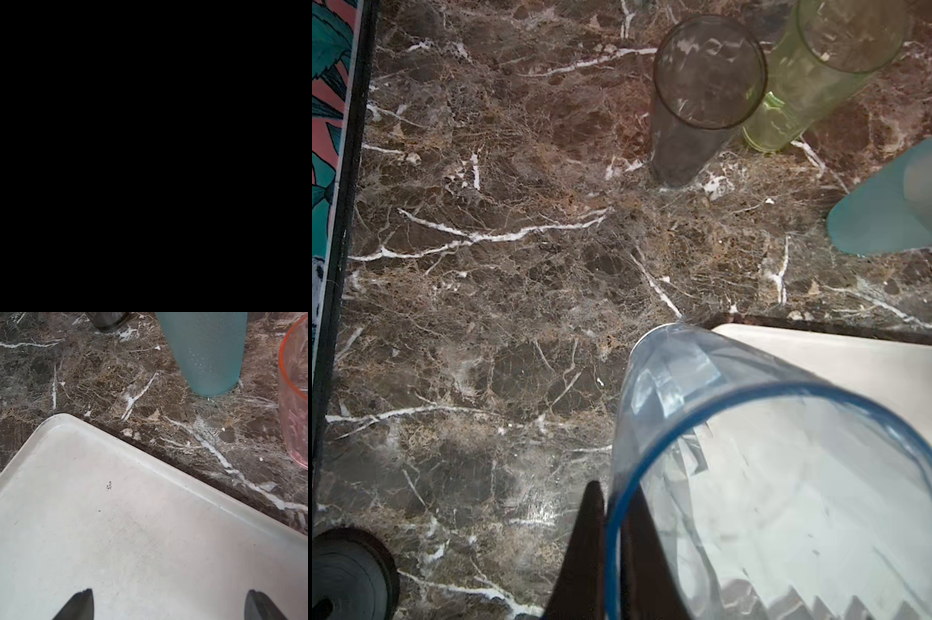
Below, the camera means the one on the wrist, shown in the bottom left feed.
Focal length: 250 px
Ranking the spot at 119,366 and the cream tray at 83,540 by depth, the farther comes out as the spot at 119,366.
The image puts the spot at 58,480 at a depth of 0.286 m.
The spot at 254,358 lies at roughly 0.269 m from the camera.
